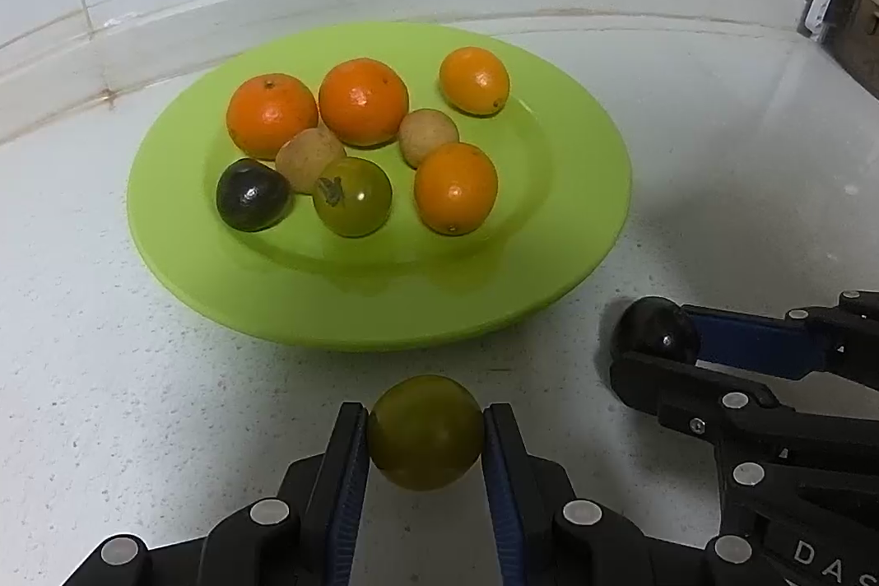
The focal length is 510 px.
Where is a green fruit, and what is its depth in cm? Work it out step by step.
Position in the image: (428, 427)
Edges: (376, 466), (473, 399)
Apparent span = √((473 - 376)² + (466 - 399)²) = 118 px
Real span ≈ 2.6 cm
Distance = focal length × real span / apparent span = 510 × 2.6 / 118 = 11.2 cm
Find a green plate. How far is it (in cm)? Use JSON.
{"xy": [405, 286], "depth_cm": 16.1}
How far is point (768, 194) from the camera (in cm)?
22.2
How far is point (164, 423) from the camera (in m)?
0.141
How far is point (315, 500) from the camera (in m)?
0.083
